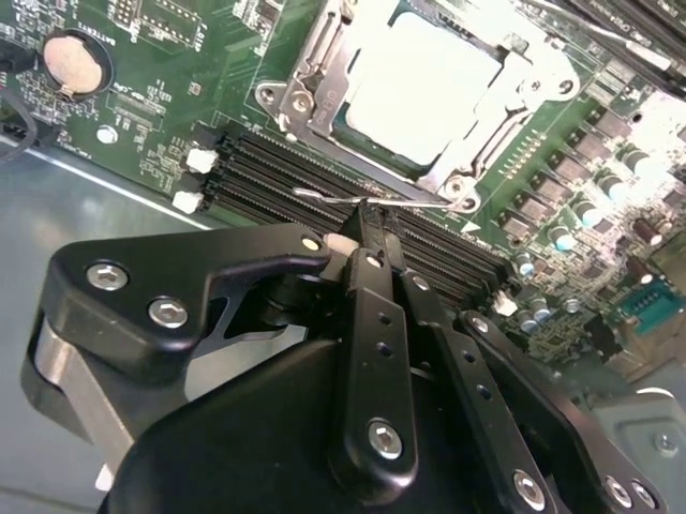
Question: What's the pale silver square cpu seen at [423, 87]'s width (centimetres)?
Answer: 4.2 centimetres

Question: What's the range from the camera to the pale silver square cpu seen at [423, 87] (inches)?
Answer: 5.8 inches

